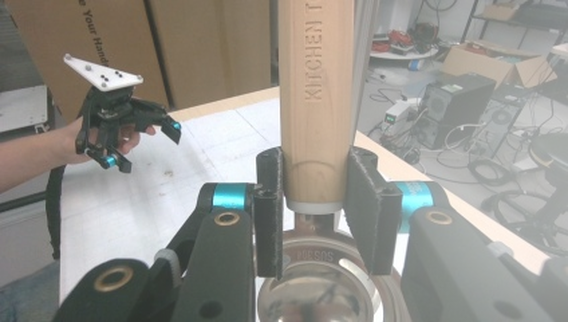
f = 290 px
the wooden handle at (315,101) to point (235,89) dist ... 2.3 metres
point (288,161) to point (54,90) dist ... 2.2 metres
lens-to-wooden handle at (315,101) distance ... 0.1 metres
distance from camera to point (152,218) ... 0.4 metres
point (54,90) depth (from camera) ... 1.8 metres
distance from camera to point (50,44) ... 1.6 metres
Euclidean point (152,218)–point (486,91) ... 1.8 metres
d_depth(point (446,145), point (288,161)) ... 1.6 metres
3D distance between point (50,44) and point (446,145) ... 2.3 metres
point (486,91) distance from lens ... 1.6 metres
